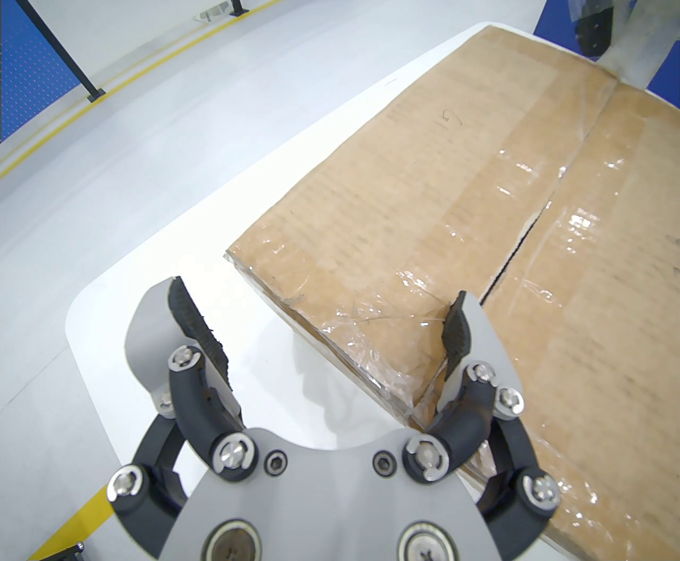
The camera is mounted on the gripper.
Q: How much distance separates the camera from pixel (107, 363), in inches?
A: 10.9 in.
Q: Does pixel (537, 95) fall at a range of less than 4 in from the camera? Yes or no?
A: No.
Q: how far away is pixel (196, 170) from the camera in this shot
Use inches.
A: 52.2 in.
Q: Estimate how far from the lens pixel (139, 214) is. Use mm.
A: 1242 mm.
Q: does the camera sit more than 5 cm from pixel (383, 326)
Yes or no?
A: Yes.
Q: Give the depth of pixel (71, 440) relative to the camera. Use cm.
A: 86.8 cm.
